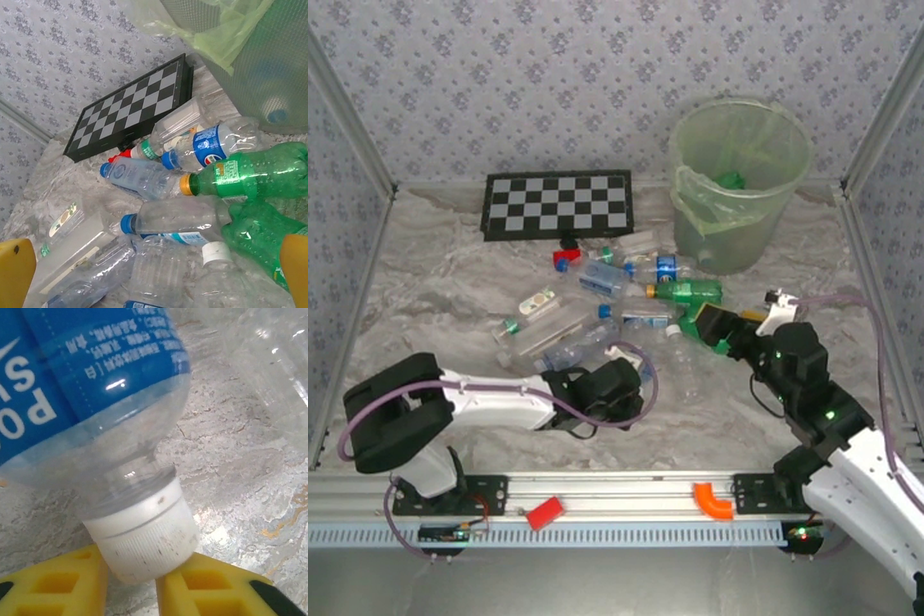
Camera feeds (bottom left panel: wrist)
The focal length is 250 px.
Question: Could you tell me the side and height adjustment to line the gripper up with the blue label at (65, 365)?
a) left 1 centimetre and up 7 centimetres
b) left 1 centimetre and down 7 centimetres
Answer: a

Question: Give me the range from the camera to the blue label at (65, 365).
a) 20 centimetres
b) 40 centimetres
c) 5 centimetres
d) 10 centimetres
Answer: c

